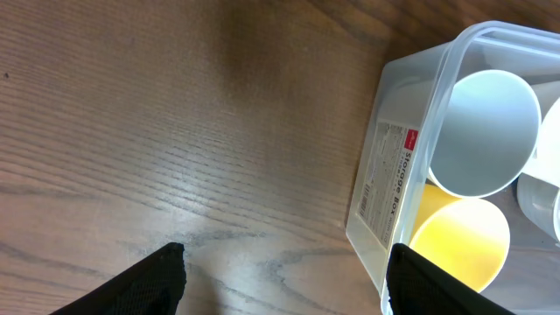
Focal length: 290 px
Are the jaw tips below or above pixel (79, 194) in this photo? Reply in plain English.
The jaw tips appear below pixel (79, 194) in the photo.
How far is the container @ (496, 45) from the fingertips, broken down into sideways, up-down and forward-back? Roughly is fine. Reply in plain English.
Expressed in the hand's own frame, the displacement to the container @ (496, 45) is 116 mm right, 60 mm up and 93 mm forward.
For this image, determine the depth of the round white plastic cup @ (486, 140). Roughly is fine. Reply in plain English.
The distance from the camera to the round white plastic cup @ (486, 140) is 199 mm.
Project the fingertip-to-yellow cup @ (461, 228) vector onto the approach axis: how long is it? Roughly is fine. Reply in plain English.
Ignoring sideways offset, the yellow cup @ (461, 228) is ahead of the fingertips along the gripper's axis by 87 mm.
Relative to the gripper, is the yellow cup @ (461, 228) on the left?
No.
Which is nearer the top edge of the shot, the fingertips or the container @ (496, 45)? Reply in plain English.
The container @ (496, 45) is closer to the top edge than the fingertips.
